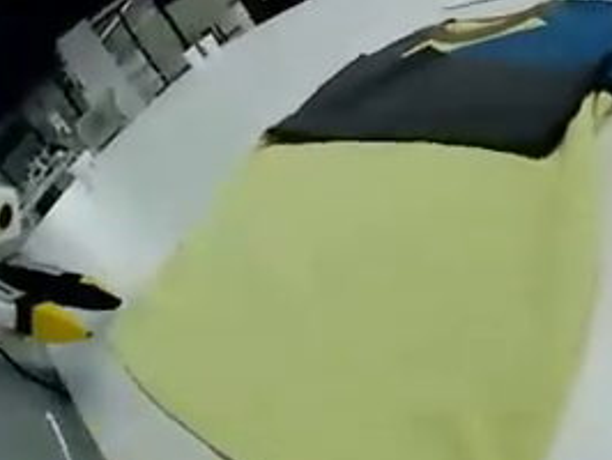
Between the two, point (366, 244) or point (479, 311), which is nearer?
point (479, 311)

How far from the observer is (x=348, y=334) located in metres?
0.210

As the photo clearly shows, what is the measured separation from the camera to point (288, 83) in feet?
2.112

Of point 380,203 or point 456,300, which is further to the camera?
point 380,203

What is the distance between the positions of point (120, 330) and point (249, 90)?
0.492 meters

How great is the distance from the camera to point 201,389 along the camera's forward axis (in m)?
0.249

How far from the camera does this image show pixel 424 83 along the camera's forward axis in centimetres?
36.5

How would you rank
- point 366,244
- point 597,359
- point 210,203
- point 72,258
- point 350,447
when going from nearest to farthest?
1. point 597,359
2. point 350,447
3. point 366,244
4. point 210,203
5. point 72,258

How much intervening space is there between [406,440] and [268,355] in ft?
0.320

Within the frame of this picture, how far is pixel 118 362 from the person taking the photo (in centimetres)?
34.1

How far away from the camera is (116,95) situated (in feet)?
18.749

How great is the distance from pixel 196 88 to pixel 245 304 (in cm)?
106.9

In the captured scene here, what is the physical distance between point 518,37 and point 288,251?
248 millimetres

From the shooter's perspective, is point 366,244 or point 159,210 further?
point 159,210

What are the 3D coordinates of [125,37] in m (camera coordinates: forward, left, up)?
(5.573, 2.451, 2.400)

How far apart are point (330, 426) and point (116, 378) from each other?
8.42 inches

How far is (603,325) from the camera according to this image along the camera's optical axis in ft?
0.444

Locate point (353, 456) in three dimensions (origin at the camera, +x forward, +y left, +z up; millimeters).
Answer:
(161, -13, -81)

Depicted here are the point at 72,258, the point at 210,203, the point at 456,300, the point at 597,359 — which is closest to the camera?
the point at 597,359

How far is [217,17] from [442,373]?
20.310 feet

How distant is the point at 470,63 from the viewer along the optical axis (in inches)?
13.84

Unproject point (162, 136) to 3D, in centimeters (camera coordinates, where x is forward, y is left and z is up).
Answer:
(96.8, 30.7, 19.2)

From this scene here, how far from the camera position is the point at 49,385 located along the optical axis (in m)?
0.415
